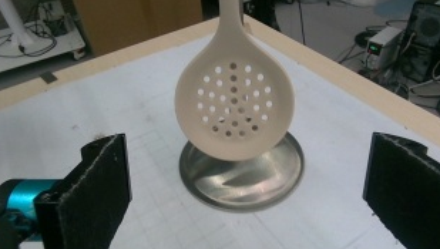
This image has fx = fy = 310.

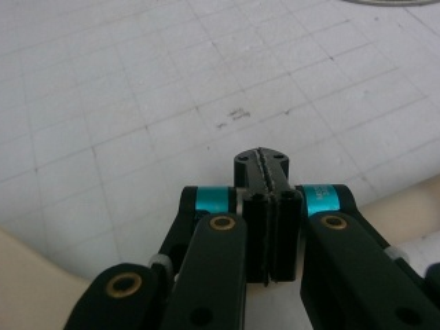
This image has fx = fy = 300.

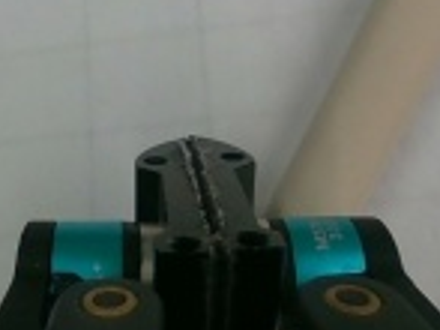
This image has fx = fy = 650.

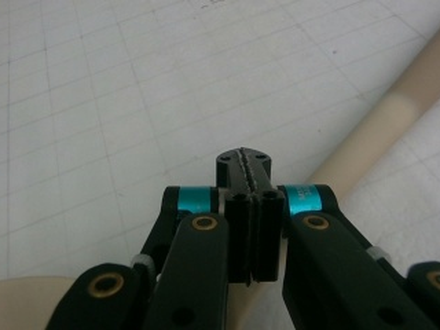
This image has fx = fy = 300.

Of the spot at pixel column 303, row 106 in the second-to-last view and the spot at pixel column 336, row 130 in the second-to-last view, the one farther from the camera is the spot at pixel column 303, row 106 in the second-to-last view.
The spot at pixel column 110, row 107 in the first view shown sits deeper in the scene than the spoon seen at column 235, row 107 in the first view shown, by 17.7cm.
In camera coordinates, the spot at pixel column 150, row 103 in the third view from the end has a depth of 13.6cm.
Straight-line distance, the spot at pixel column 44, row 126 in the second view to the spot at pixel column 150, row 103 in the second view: 4.8cm.
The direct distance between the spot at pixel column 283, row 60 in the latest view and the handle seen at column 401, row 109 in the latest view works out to 5.8cm.
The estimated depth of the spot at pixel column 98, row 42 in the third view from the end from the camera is 15.8cm.
